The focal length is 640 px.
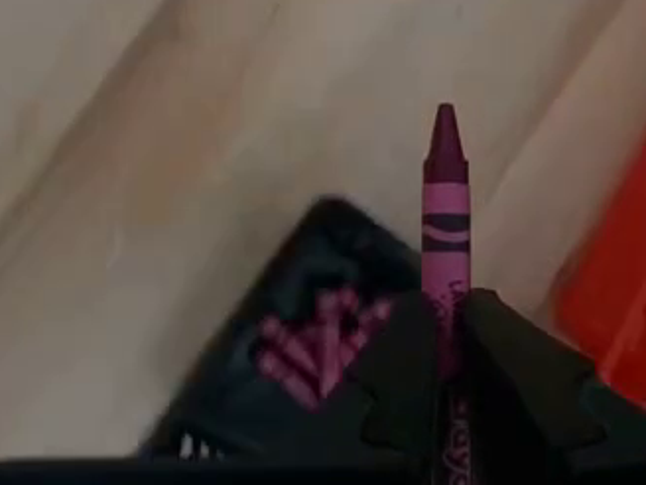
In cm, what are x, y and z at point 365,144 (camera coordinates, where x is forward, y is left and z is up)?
(23.9, -1.6, 3.7)

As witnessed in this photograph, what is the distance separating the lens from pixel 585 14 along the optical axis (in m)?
0.243

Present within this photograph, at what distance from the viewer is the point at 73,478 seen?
3.7 cm

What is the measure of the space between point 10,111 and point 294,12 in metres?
0.099

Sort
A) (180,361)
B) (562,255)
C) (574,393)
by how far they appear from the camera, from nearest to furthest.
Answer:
(574,393) < (180,361) < (562,255)

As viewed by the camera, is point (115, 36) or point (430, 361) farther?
point (115, 36)

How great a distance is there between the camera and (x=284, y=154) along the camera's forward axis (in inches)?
9.22

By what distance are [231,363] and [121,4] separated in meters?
0.130

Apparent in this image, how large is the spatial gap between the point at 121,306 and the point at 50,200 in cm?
4.4

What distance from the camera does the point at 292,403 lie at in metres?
0.245

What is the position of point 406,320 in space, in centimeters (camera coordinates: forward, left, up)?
(8.9, -1.2, -1.1)

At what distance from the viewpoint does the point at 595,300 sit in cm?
24.1

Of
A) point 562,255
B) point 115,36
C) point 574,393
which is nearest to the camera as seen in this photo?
point 574,393

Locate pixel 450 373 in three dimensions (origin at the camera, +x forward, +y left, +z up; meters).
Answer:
(0.092, -0.019, -0.019)

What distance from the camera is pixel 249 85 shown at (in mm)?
227

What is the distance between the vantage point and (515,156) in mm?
251

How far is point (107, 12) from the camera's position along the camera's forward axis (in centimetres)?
21.4

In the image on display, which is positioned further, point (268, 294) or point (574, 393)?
point (268, 294)

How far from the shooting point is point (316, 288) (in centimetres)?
23.3

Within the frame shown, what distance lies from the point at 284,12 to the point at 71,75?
0.242 ft

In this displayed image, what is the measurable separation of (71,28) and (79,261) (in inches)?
3.05

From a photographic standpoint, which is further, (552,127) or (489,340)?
(552,127)

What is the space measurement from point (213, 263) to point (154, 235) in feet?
0.074
